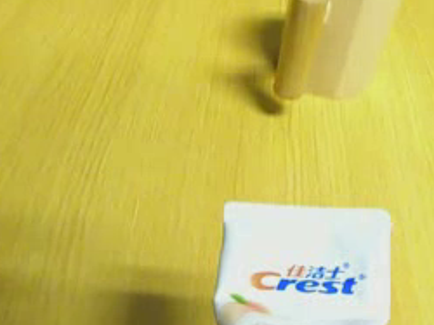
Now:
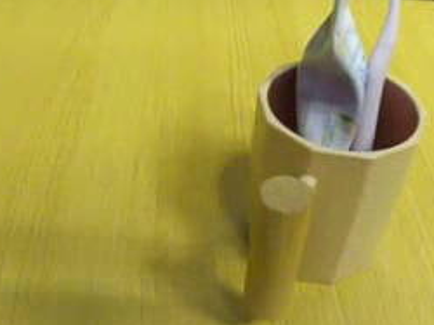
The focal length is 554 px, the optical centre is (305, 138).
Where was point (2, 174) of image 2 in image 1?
[103, 20]
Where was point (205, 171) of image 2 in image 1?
[254, 27]
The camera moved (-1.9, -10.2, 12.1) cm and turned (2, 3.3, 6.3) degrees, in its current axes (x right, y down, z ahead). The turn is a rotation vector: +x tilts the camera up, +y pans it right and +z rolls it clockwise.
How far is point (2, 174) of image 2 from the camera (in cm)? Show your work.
Same point in image 1: (103, 20)
Lens distortion: too large to triangulate
Depth by eye ≈ 30.6 cm
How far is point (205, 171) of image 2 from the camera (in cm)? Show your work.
Same point in image 1: (254, 27)
Lens distortion: too large to triangulate
Depth by eye ≈ 33.6 cm
